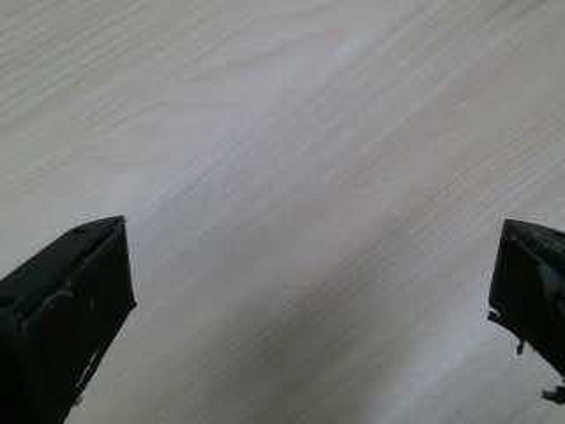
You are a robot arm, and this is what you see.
measured depth of the point at x=539, y=62	167 millimeters.
viewer distance to the point at x=76, y=115	165 millimeters.
distance camera to the point at x=184, y=320	142 millimeters.
the point at x=465, y=163 observed depth	156 millimeters.
range to the point at x=320, y=373	138 millimeters.
the point at x=301, y=168 range from camera	157 millimeters.
the point at x=97, y=237 camera range	78 millimeters.
estimated 3D distance, the point at x=539, y=62 to the point at x=465, y=163	60 millimeters.
